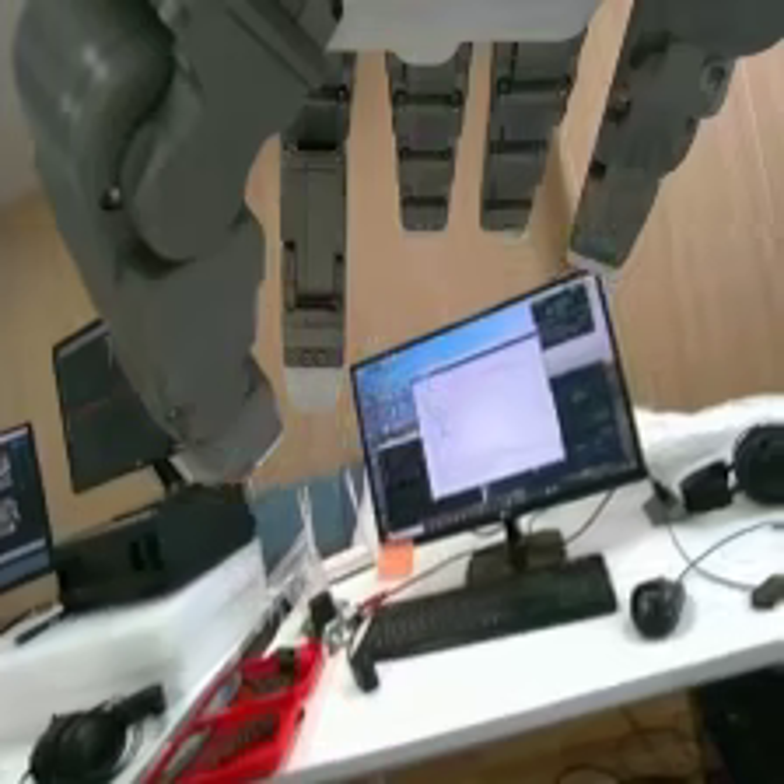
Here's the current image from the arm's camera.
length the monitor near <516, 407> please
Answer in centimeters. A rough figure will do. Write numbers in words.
Fifty-two centimetres.
